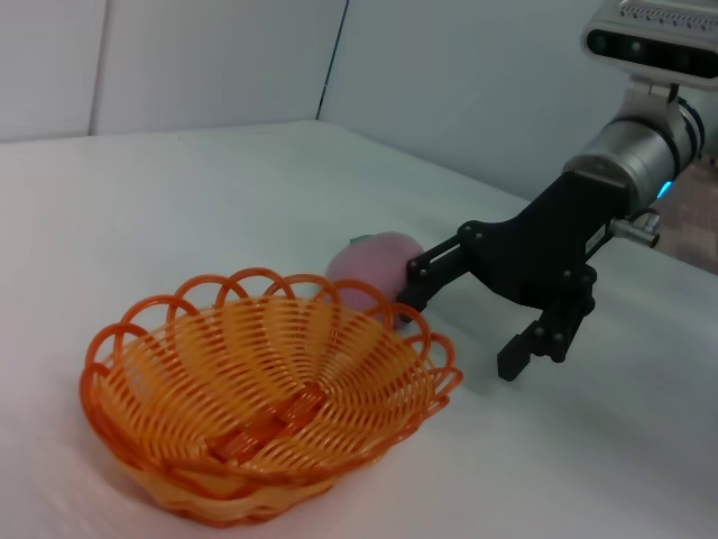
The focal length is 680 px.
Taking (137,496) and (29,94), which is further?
(29,94)

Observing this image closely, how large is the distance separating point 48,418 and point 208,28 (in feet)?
1.494

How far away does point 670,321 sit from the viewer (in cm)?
57.9

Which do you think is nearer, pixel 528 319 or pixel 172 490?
pixel 172 490

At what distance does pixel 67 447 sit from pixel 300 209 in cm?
33.1

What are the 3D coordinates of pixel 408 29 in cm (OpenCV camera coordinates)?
(6.9, -29.3, 82.9)

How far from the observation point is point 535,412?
390 millimetres

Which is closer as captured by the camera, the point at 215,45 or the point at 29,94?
the point at 29,94

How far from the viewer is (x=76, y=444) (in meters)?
0.277

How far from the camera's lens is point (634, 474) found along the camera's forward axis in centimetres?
36.4

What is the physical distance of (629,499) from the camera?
344 millimetres

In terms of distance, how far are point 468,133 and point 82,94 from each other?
0.459 metres

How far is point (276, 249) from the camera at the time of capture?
1.595ft

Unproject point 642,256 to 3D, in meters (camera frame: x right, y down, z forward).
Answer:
(0.308, -0.017, 0.731)

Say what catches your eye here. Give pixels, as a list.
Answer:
- basket (169,372)

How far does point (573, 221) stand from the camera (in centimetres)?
38.6

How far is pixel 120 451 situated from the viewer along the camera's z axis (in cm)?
24.4

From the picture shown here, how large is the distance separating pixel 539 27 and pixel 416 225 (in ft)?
1.033
